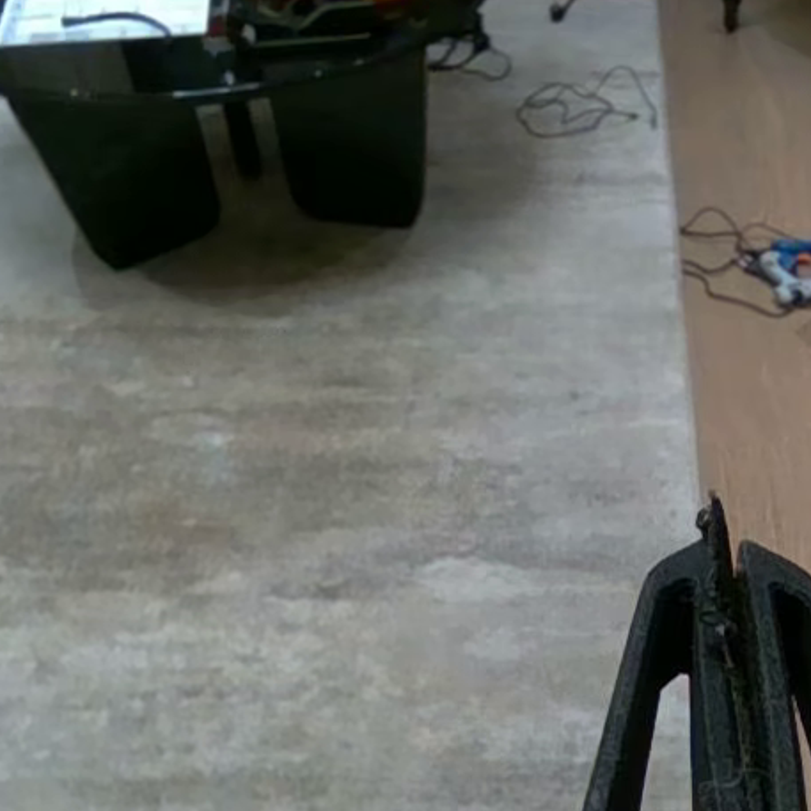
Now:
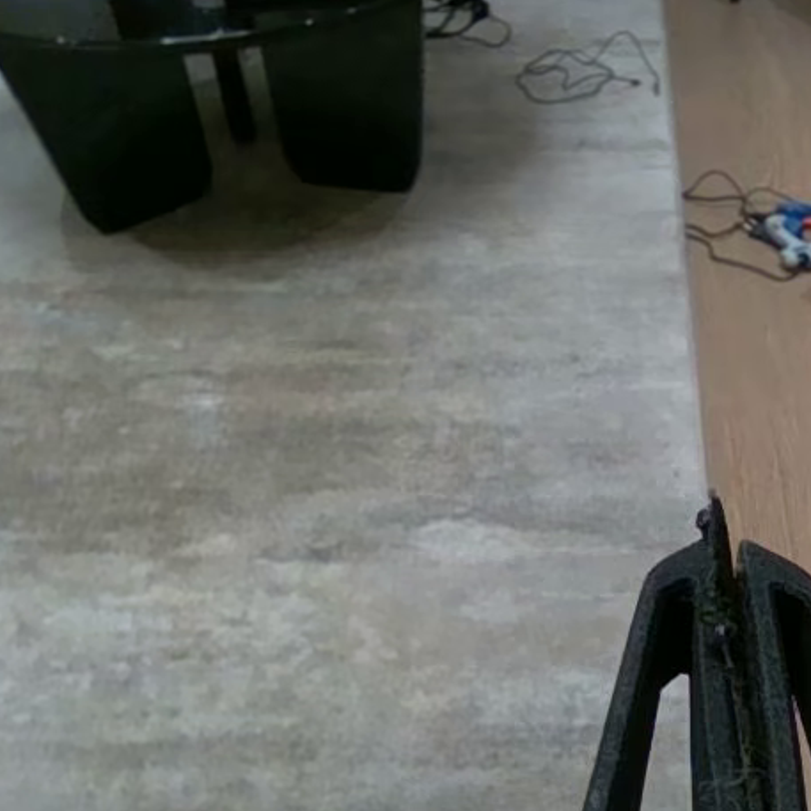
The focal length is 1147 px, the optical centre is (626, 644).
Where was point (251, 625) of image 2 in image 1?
[262, 662]
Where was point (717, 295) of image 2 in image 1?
[713, 332]
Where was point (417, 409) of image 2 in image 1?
[421, 446]
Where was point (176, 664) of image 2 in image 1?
[190, 701]
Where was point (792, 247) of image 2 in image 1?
[786, 284]
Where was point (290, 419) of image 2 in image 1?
[298, 457]
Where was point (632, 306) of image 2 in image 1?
[630, 342]
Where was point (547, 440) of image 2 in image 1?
[548, 478]
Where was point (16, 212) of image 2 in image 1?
[29, 248]
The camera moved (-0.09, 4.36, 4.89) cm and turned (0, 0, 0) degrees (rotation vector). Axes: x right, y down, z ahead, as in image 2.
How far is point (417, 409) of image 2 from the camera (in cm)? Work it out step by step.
Match in image 1: (421, 446)
Lens distortion: small
Without the rotation = (421, 446) rotated by (0, 0, 0) degrees = (421, 446)
Disparity in y = 446 - 409 = 37 px
Pixels from centre = 446 - 644 = -198 px
Depth = (focal length * move down - pixels from centre * move ahead) / disparity = (1147 * 4.36 - (-198) * 4.89) / 37 = (5000.92 - (-968.22)) / 37 = 5969.14 / 37 = 161.3 cm
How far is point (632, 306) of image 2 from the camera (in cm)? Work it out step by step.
Match in image 1: (630, 342)
Lens distortion: small
Without the rotation = (630, 342) rotated by (0, 0, 0) degrees = (630, 342)
Disparity in y = 342 - 306 = 36 px
Pixels from centre = 342 - 644 = -302 px
Depth = (focal length * move down - pixels from centre * move ahead) / disparity = (1147 * 4.36 - (-302) * 4.89) / 36 = (5000.92 - (-1476.78)) / 36 = 6477.7 / 36 = 179.9 cm
